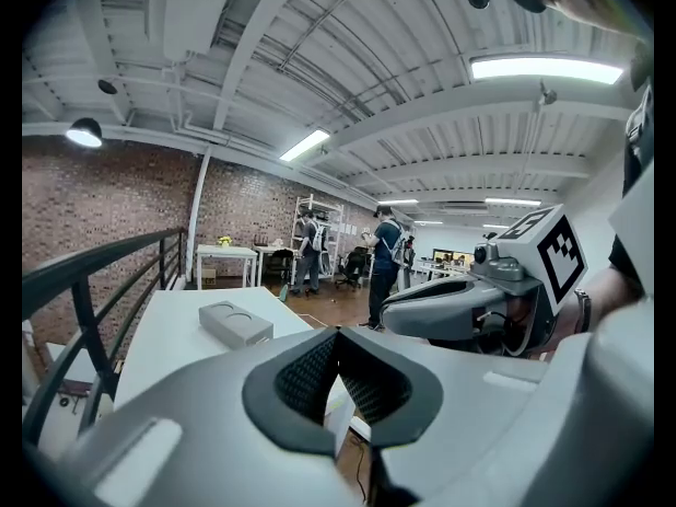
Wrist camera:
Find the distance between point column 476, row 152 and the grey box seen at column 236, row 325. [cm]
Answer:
~373 centimetres
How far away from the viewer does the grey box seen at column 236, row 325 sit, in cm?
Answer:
~41 centimetres
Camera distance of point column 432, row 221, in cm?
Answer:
~517 centimetres
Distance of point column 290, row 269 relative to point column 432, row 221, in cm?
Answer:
~482 centimetres
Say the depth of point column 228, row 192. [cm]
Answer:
~266 centimetres
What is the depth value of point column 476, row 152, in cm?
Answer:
~209 centimetres
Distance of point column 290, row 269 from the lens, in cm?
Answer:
~354 centimetres
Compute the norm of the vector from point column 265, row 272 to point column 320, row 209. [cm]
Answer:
~197 centimetres
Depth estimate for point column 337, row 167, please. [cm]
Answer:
~388 centimetres
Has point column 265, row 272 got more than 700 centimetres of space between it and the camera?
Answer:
nope
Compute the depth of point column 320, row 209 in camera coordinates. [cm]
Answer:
~397 centimetres
